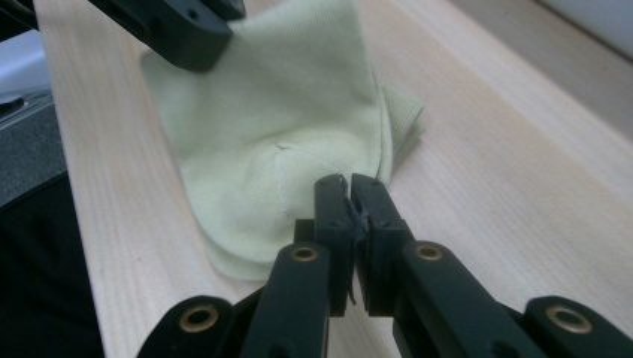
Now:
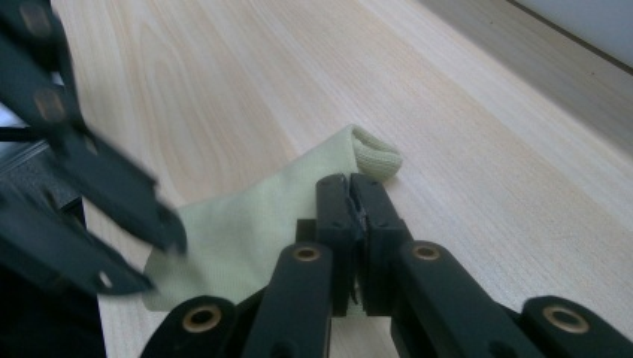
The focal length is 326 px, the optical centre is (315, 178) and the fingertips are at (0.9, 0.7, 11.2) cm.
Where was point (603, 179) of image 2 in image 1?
[618, 170]
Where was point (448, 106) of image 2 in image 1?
[465, 94]
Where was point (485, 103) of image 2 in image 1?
[502, 92]
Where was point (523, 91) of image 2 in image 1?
[538, 82]
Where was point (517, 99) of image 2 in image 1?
[533, 89]
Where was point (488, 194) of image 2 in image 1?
[507, 181]
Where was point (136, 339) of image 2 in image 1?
[137, 325]
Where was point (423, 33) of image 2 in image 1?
[437, 20]
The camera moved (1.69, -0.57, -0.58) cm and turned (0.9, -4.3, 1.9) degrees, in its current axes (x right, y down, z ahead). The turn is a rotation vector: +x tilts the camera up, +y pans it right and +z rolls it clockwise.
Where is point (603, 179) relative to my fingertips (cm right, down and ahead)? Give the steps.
In image 1: (618, 170)
Lens distortion: small
Corrected for the turn = (618, 170) rotated by (-0.9, 4.3, -1.9) degrees = (667, 163)
Disparity in x = 667 - 603 = 64 px
Pixels from centre = 667 - 315 = 352 px
Depth = (focal length * move right - pixels from centre * move ahead) / disparity = (326 * 1.69 - 352 * (-0.58)) / 64 = (550.94 - (-204.16)) / 64 = 755.1 / 64 = 11.8 cm
Right of the camera = (x - centre x) * depth / focal length = (603 - 315) * 11.8 / 326 = 10.4 cm
Down from the camera = (y - centre y) * depth / focal length = (179 - 178) * 11.8 / 326 = 0.0 cm
Offset = (right, down, depth) - fingertips = (10.4, 0.0, 11.8) - (0.9, 0.7, 11.2) = (9.5, -0.7, 0.6) cm
Between the fingers? no
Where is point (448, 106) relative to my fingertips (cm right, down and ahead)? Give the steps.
In image 1: (465, 94)
Lens distortion: small
Corrected for the turn = (465, 94) rotated by (-0.9, 4.3, -1.9) degrees = (492, 91)
Disparity in x = 492 - 448 = 44 px
Pixels from centre = 492 - 315 = 177 px
Depth = (focal length * move right - pixels from centre * move ahead) / disparity = (326 * 1.69 - 177 * (-0.58)) / 44 = (550.94 - (-102.66)) / 44 = 653.6 / 44 = 14.9 cm
Right of the camera = (x - centre x) * depth / focal length = (448 - 315) * 14.9 / 326 = 6.1 cm
Down from the camera = (y - centre y) * depth / focal length = (106 - 178) * 14.9 / 326 = -3.3 cm
Offset = (right, down, depth) - fingertips = (6.1, -3.3, 14.9) - (0.9, 0.7, 11.2) = (5.2, -4.0, 3.7) cm
Between the fingers? no
